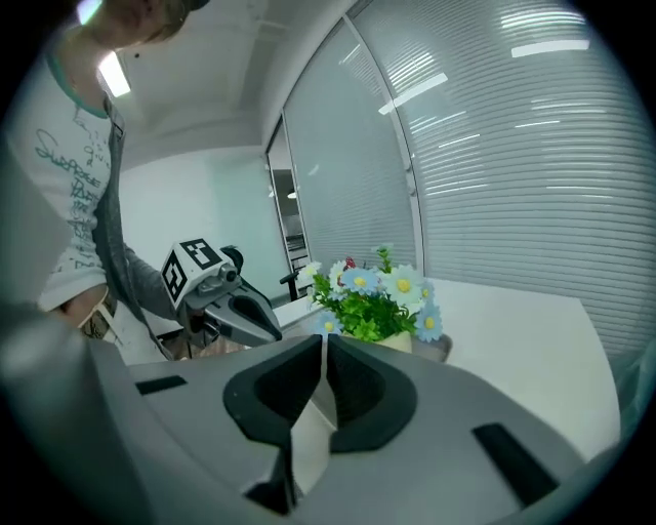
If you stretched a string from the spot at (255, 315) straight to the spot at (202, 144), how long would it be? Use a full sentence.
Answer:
The spot at (202, 144) lies at a distance from the spot at (255, 315) of about 285.1 cm.
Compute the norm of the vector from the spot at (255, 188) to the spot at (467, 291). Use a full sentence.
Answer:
As the crow flies, the spot at (255, 188) to the spot at (467, 291) is 255.8 cm.
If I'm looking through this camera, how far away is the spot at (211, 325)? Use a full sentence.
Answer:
The camera sees the spot at (211, 325) at a depth of 16.5 cm.
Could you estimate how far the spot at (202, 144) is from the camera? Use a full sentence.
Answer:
In camera coordinates, the spot at (202, 144) has a depth of 158.6 cm.
